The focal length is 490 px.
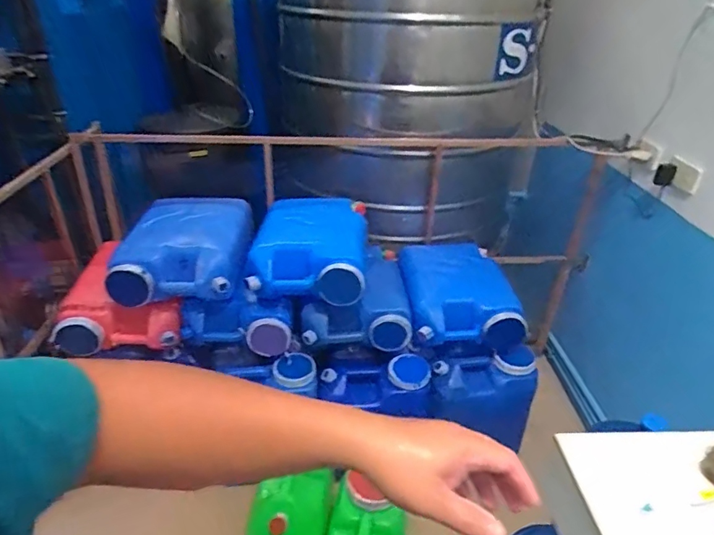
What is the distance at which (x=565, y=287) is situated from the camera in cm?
187.1

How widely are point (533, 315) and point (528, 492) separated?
5.589 feet

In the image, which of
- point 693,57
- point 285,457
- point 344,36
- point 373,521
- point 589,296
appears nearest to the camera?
point 285,457

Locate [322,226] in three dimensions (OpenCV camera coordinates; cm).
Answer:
(-9.9, -11.6, 137.4)

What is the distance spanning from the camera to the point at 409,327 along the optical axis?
55.01 inches

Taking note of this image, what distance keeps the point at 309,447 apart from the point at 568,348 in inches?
71.81

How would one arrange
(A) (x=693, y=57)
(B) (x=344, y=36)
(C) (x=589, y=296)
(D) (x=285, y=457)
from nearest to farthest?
(D) (x=285, y=457) < (A) (x=693, y=57) < (B) (x=344, y=36) < (C) (x=589, y=296)

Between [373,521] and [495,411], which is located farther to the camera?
[495,411]

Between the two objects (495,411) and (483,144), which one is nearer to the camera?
(495,411)

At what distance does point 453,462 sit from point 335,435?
0.097 m

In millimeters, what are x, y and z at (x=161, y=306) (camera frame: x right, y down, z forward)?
(-541, 109, 1348)

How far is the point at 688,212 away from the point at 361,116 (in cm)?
123.1

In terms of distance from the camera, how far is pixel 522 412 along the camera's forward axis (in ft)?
4.906

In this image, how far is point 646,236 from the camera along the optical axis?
62.45 inches

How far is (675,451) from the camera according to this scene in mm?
627

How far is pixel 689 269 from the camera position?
1.565 metres

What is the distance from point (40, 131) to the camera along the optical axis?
169.4 cm

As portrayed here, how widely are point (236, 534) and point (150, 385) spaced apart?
3.660 feet

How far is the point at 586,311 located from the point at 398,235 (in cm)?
77.9

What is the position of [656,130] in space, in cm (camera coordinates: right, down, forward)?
(86.4, -39.7, 140.3)

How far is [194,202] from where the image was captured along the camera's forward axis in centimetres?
151.6

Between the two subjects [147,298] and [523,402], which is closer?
[147,298]

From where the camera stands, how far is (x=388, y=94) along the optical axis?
160.5 centimetres
